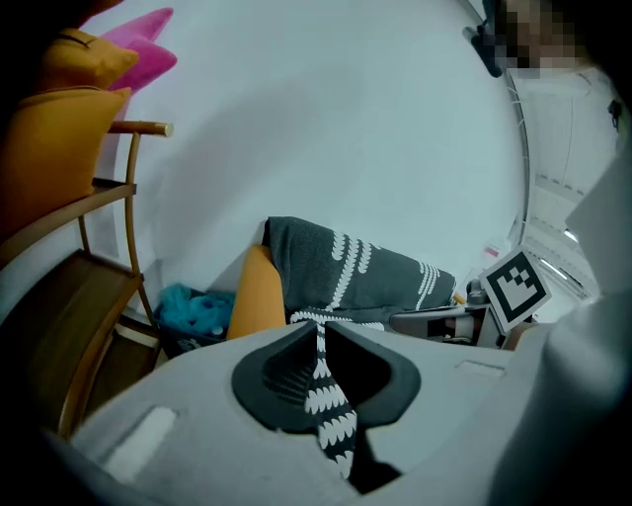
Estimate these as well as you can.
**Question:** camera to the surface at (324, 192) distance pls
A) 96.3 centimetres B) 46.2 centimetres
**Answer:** B

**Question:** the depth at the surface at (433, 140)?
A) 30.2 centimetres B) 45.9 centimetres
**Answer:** B

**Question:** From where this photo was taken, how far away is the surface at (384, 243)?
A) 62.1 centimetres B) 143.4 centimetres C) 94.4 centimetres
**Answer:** A

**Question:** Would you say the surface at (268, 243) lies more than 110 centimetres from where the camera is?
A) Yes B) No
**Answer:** B

